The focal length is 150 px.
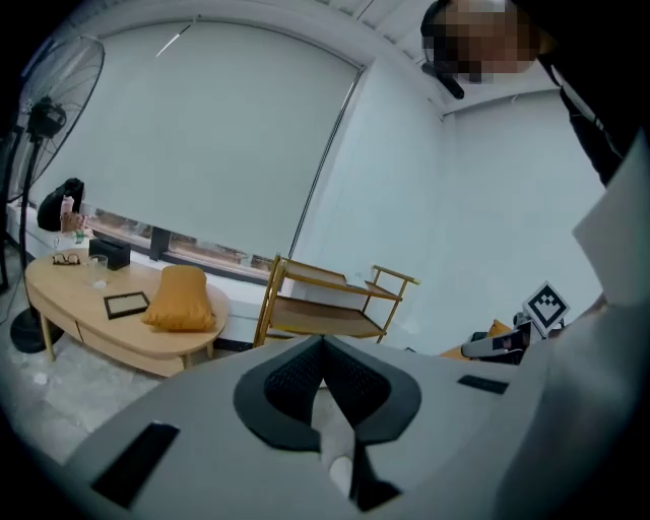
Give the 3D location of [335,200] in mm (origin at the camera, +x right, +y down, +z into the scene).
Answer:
(76, -346, 853)

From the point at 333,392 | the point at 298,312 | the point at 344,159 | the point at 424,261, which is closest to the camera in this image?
the point at 333,392

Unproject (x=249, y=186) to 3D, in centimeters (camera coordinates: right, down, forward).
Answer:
(-44.0, -44.5, 82.0)

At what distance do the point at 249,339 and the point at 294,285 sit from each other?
0.443 metres

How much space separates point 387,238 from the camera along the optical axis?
1051 mm

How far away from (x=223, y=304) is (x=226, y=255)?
0.522 meters

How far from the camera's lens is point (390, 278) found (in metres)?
1.154

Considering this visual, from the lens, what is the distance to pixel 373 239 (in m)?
1.008

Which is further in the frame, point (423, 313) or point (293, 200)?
point (423, 313)

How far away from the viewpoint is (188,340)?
308 mm

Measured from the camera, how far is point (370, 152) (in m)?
0.867

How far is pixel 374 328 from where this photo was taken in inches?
31.91

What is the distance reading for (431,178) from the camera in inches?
43.89

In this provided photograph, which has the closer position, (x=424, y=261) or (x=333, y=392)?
(x=333, y=392)

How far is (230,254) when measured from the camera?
3.151 ft

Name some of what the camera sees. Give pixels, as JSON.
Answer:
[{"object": "oval wooden table", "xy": [86, 298]}, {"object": "standing fan", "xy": [36, 122]}, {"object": "orange cushion", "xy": [178, 301]}]

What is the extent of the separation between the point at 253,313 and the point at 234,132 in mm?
1089

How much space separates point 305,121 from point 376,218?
0.834 metres
